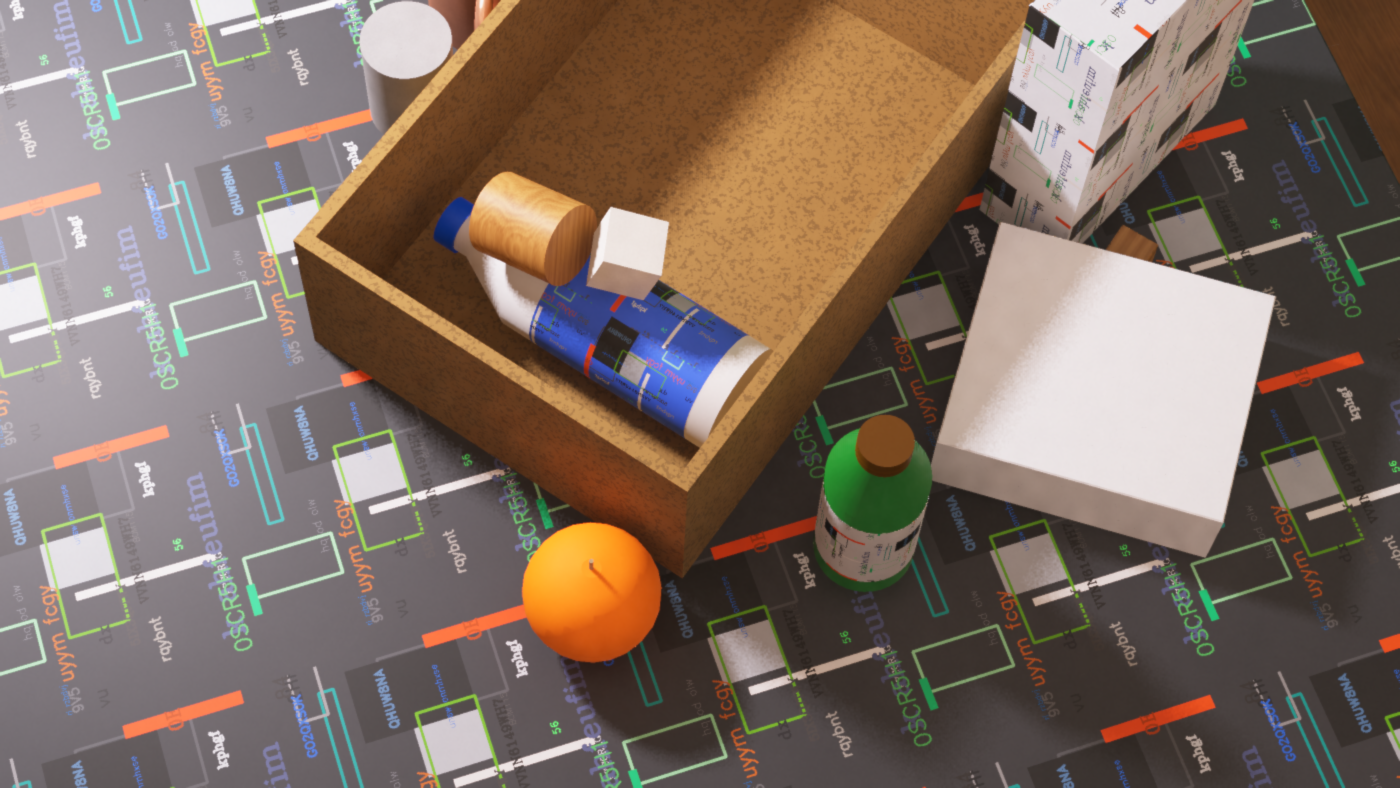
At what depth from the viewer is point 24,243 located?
1.598 meters

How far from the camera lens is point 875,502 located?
142.1 centimetres

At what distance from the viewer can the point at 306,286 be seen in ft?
4.960

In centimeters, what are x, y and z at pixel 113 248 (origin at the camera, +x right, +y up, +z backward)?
(-34.7, 8.6, -159.8)

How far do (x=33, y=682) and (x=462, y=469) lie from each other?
26.4 cm

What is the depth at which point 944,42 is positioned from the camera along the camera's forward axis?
5.397ft

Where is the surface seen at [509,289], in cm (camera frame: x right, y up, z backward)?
(-10.8, 5.9, -152.6)

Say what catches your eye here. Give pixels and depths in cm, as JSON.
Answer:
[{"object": "cylinder", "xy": [401, 57], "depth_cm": 157.6}, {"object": "box", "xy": [1103, 104], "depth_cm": 144.8}]

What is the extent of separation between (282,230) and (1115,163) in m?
0.491

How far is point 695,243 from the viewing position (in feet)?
5.274

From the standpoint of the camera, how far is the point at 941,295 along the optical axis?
1600mm

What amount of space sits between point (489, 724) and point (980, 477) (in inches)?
12.13

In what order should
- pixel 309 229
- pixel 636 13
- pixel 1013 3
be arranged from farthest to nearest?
pixel 636 13 → pixel 1013 3 → pixel 309 229

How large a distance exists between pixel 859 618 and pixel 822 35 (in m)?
0.385

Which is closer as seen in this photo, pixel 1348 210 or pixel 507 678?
pixel 507 678

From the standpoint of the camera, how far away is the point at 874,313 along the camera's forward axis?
1.582 meters

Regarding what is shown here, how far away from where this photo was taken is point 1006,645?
4.936 ft

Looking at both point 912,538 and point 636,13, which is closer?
point 912,538
